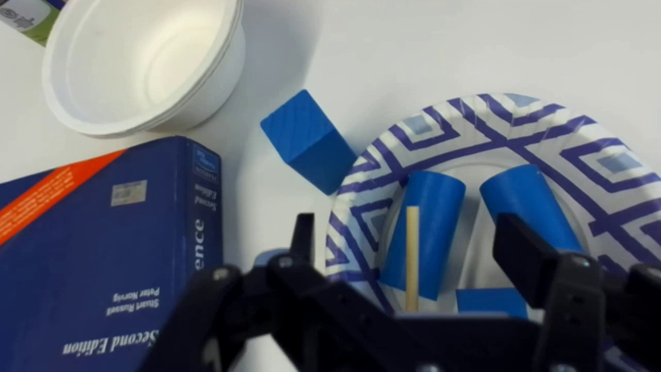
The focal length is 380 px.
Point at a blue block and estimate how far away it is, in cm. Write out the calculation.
Position in the image: (307, 135)
Opposite edges: (287, 164), (335, 127)
Size in the image = sqrt((335 - 287)^2 + (164 - 127)^2) = 61 px
True size: about 2.8 cm
Depth = focal length * true size / size in the image = 380 * 2.8 / 61 = 17.4 cm
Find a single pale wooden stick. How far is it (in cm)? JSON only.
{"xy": [412, 258], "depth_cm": 14.4}
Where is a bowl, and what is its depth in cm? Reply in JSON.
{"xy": [496, 110], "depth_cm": 17.1}
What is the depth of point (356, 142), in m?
0.235
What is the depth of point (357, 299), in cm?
9.3
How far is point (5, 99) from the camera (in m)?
0.357
